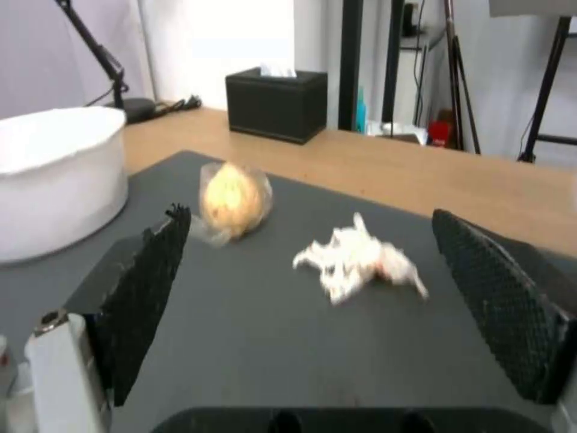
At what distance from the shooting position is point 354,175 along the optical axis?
1.643 feet

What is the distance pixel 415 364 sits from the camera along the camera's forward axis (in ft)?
0.78

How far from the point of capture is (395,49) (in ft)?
3.91

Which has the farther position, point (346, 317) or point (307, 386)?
point (346, 317)

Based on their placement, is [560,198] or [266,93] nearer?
[560,198]

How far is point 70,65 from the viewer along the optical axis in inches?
41.42

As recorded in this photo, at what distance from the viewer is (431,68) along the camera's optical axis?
1.93m

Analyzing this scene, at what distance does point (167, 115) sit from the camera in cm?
82.2

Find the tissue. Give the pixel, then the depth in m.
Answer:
[358,265], 0.300 m

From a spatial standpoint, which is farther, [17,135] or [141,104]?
[141,104]

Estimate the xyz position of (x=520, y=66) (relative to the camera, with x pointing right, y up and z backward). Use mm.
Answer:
(1736, 841, -2192)

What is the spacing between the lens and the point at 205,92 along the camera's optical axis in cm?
86.7

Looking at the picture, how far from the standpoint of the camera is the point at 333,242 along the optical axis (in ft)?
1.11

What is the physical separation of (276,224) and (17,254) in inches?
12.16

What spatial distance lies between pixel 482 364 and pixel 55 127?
61.8 centimetres

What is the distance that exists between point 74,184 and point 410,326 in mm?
383

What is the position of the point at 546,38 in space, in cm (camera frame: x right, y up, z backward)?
(181.1, 93.9, -206.3)

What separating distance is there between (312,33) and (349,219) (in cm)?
51.0
